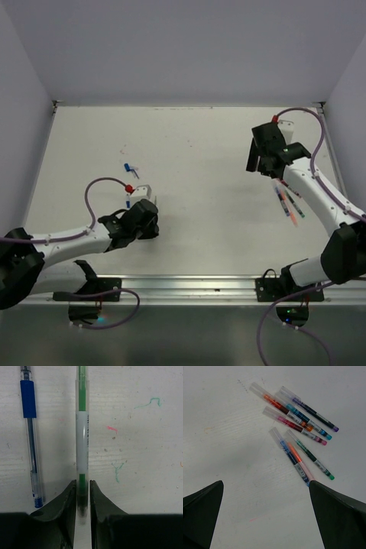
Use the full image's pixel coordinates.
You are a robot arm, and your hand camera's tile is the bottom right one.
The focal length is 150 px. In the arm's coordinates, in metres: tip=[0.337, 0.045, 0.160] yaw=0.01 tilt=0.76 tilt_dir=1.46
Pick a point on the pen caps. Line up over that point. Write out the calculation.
Pen caps: at (257, 388)
Going straight down, the gripper lands at: (258, 460)
Gap right in the picture ~ -0.002 m
Gap up in the picture ~ 0.134 m
Picture right, in the arm's axes = (cos(yaw), sin(yaw)) = (cos(0.01), sin(0.01)) = (1.000, 0.010)
Picture up, in the arm's axes = (-sin(yaw), cos(yaw)) = (-0.010, 1.000)
Move = gap right * picture right + gap up * picture up = -0.002 * (1.000, 0.010) + 0.134 * (-0.010, 1.000) = (-0.003, 0.134) m
Target = tip + move = (0.337, 0.045) + (-0.003, 0.134) = (0.334, 0.179) m
Length of the move = sqrt((-0.003)**2 + 0.134**2) = 0.134 m
Already lined up (within 0.02 m)? 0.134 >= 0.02, so no
